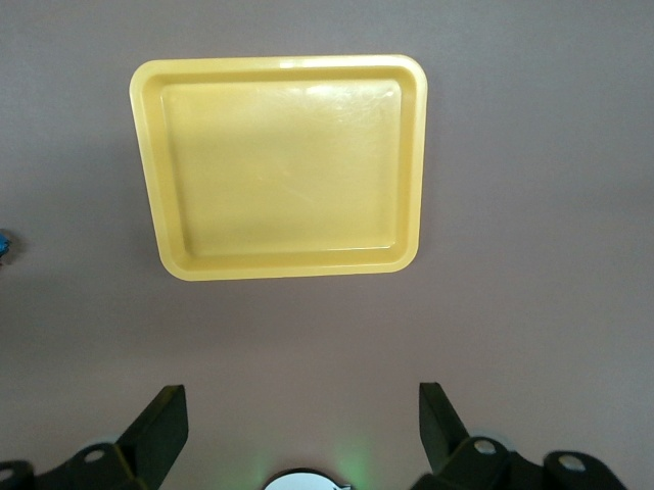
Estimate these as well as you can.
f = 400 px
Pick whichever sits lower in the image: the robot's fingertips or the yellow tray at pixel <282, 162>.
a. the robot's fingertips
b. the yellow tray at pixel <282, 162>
a
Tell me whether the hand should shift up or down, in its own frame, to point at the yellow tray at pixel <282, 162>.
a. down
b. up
b
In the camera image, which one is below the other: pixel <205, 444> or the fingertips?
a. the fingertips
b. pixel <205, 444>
b
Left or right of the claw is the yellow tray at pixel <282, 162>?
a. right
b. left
b
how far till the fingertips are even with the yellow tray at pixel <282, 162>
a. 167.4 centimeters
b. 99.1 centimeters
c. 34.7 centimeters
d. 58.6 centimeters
c
